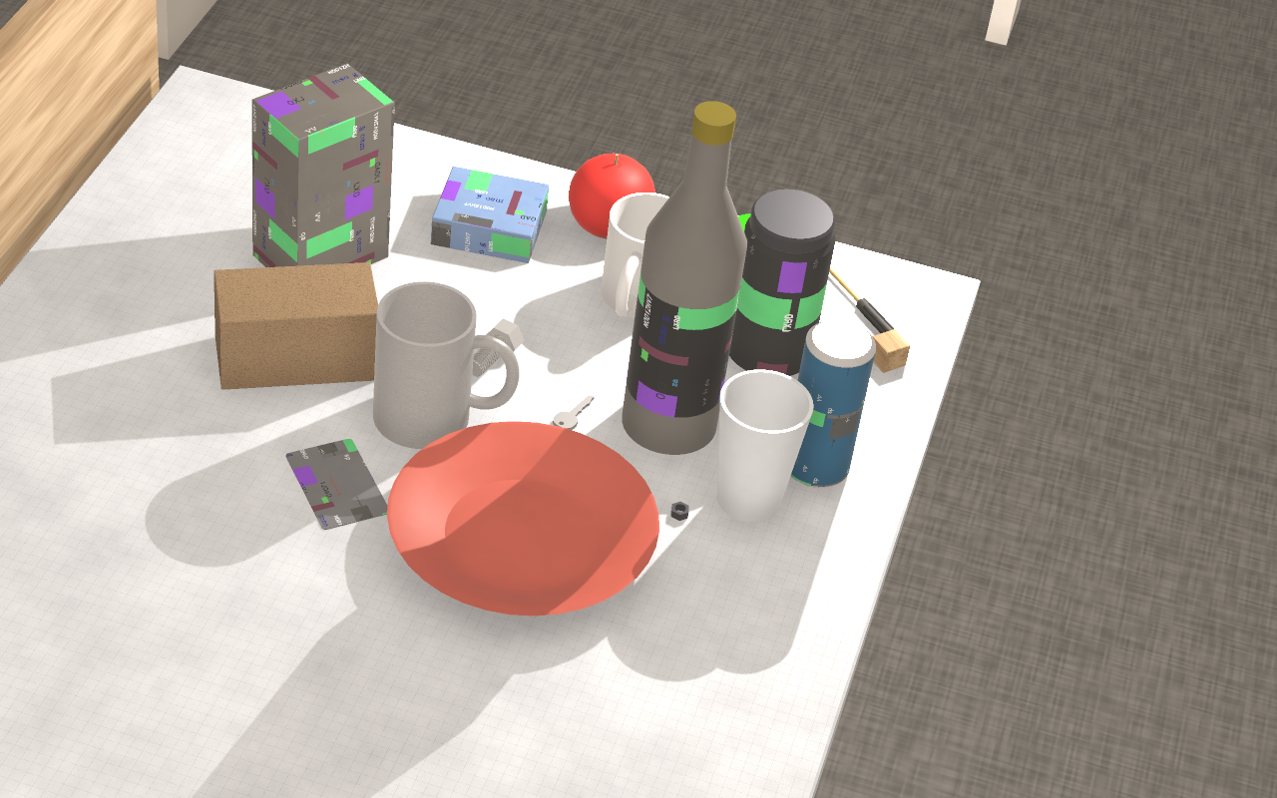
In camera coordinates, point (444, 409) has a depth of 1.89 m.
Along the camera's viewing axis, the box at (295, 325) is 1.90 m out.
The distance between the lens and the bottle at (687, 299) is 1.82 m.
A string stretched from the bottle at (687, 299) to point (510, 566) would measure 0.24 m.
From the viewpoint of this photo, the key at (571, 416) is 1.95 m away.
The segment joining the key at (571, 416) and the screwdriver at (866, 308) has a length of 0.29 m.
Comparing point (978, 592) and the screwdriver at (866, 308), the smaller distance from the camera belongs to the screwdriver at (866, 308).
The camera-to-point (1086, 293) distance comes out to 3.13 m.
